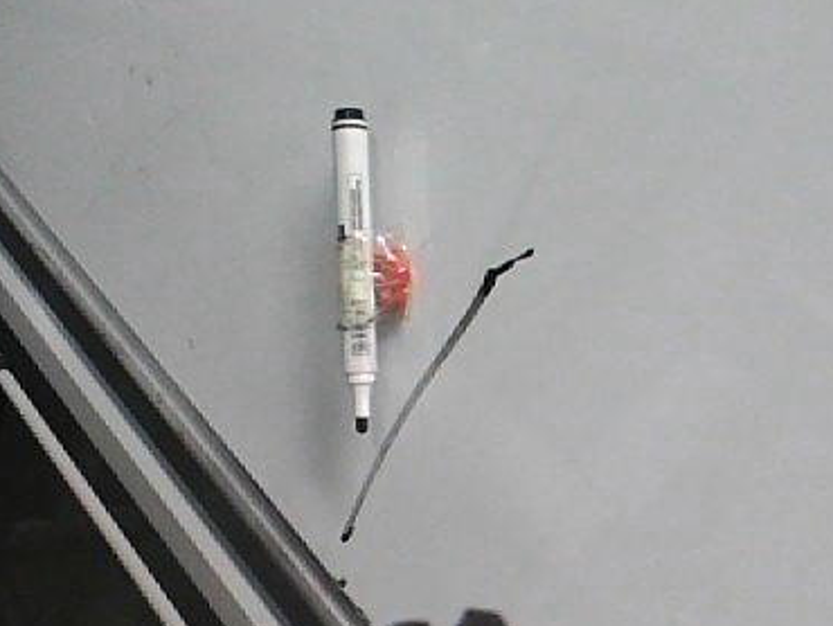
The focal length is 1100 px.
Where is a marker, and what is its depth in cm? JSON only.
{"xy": [350, 129], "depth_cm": 46.2}
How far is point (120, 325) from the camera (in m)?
0.615
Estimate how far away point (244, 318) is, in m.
0.547
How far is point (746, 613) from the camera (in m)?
0.382
